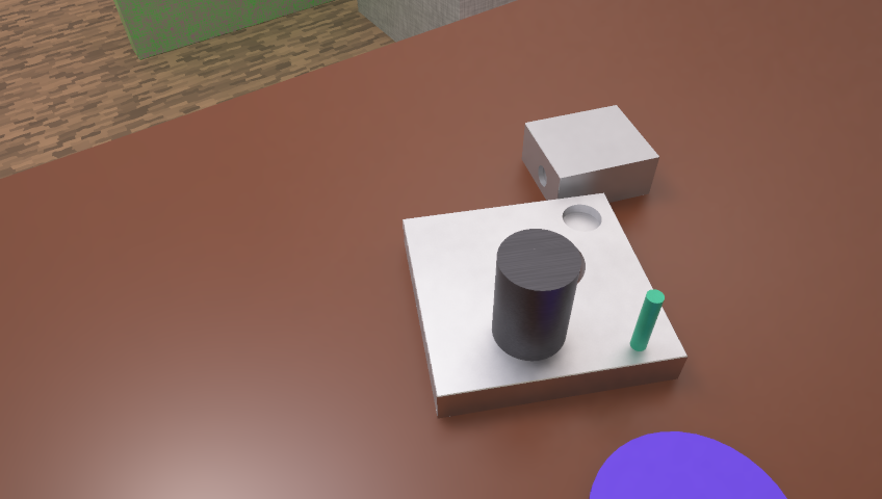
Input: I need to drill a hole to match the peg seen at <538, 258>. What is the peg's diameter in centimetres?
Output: About 4.2 centimetres
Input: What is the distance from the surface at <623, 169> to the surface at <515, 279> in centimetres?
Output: About 17.9 centimetres
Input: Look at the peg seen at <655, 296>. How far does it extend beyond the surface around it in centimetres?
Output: About 4.3 centimetres
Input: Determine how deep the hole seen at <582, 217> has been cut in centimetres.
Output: About 0.7 centimetres
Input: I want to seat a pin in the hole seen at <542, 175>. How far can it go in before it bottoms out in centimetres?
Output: About 0.4 centimetres
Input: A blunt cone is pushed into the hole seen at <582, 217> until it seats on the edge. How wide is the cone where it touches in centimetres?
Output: About 2.6 centimetres
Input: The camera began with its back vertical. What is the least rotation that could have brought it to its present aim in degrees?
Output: About 47 deg
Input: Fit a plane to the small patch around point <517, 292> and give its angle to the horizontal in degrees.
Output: About 90 deg
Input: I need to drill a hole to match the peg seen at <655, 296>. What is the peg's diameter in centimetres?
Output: About 0.9 centimetres
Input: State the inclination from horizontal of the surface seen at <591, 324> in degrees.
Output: About 0 deg
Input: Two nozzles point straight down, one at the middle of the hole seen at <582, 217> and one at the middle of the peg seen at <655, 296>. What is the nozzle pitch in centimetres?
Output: About 10.3 centimetres
